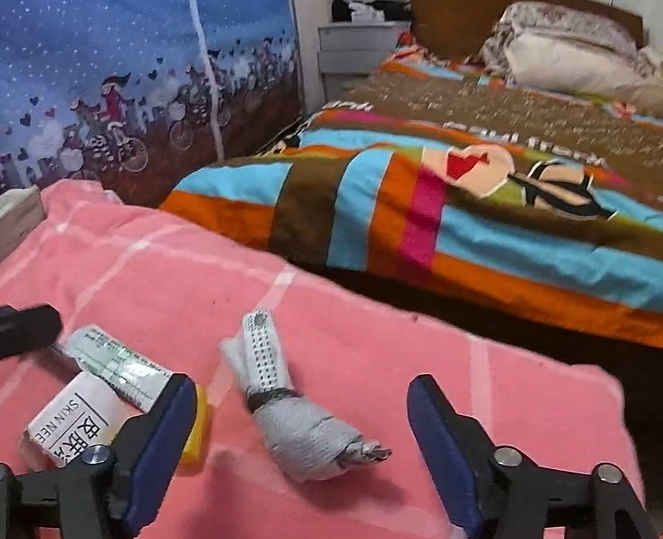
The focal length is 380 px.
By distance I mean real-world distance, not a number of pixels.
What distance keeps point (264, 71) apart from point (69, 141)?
84.2 centimetres

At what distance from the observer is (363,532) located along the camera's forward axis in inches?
3.90

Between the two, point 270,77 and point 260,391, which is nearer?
point 260,391

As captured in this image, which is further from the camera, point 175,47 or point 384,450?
point 175,47

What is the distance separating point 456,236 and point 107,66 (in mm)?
845

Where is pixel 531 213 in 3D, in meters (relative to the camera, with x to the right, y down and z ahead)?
(0.234, -0.066, 0.396)

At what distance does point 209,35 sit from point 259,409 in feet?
3.920

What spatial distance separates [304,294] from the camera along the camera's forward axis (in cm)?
19.1

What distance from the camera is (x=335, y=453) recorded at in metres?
0.102

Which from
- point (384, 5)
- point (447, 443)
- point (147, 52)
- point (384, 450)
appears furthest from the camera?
point (384, 5)

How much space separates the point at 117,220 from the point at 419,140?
0.553 m

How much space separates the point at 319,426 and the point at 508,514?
0.213ft

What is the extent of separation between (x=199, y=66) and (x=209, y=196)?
73.5cm

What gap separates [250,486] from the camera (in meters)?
0.110

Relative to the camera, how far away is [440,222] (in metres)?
0.419

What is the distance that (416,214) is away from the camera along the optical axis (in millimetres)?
422

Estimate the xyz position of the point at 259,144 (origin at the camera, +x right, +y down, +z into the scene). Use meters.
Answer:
(-0.271, -0.483, 1.384)

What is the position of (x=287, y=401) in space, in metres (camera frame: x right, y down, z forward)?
(-0.013, 0.042, 0.114)

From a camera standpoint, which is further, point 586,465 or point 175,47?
point 175,47

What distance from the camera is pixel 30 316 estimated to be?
0.121m

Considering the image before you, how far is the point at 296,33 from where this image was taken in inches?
61.01

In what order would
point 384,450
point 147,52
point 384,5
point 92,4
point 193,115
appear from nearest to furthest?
1. point 384,450
2. point 92,4
3. point 147,52
4. point 193,115
5. point 384,5

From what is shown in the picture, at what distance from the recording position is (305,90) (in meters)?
1.744
